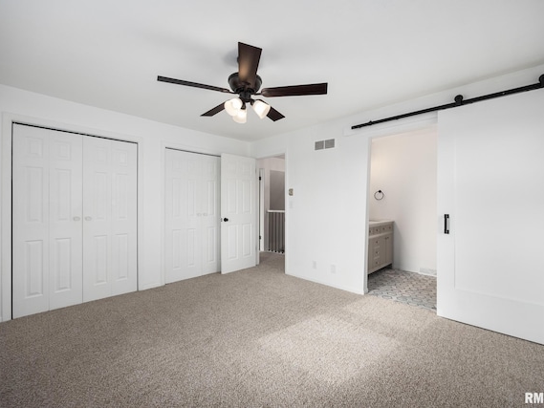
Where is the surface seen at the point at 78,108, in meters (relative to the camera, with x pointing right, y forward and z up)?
(-2.42, 3.07, 1.19)

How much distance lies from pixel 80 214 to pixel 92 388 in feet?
7.22

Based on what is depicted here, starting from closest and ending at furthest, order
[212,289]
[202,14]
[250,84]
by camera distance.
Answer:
[202,14], [250,84], [212,289]

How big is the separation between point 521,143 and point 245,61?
2.63 m

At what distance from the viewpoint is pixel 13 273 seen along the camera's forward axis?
2671 millimetres

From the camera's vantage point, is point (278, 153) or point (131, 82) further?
point (278, 153)

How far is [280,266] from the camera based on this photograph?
503 cm

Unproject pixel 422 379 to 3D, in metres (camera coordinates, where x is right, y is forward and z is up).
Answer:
(1.06, 1.81, -1.24)

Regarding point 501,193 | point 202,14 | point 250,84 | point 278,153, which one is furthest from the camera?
point 278,153

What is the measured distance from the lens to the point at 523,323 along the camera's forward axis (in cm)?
239

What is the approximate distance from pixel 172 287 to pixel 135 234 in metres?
0.96

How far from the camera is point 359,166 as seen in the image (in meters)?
3.54

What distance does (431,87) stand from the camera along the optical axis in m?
2.76

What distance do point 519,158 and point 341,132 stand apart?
76.6 inches

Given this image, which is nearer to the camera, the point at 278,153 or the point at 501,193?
the point at 501,193

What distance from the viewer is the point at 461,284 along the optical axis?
2731mm

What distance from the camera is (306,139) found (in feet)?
13.7

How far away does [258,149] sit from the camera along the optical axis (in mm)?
4998

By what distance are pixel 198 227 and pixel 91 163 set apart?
1819 millimetres

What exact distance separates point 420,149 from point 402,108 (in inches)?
75.0

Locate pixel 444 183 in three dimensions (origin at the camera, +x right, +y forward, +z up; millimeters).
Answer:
(1889, 2833, 222)

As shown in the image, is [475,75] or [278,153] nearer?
[475,75]

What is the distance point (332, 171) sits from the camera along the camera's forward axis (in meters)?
3.85
